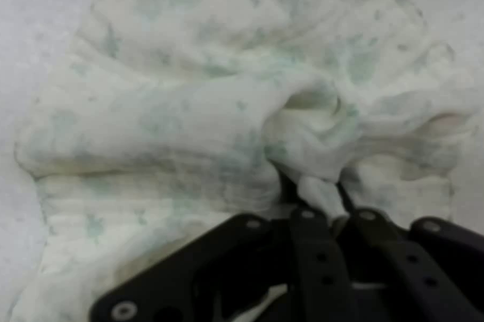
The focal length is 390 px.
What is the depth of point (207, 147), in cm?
14.0
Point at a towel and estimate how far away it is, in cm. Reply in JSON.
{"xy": [158, 117], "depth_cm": 14.2}
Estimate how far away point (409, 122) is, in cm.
14.4
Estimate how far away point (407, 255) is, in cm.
9.9
